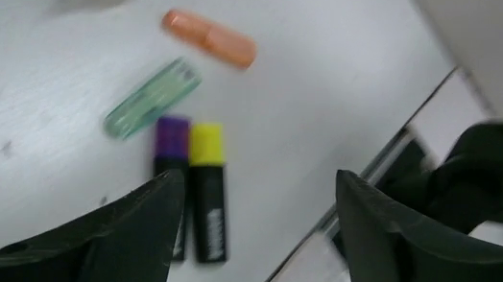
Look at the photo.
- How far is the orange marker displaced sideways from the gripper fingers, in centimetres?
= 3.6 to the left
- remaining fingertip advance to the orange marker, in centimetres?
= 19.2
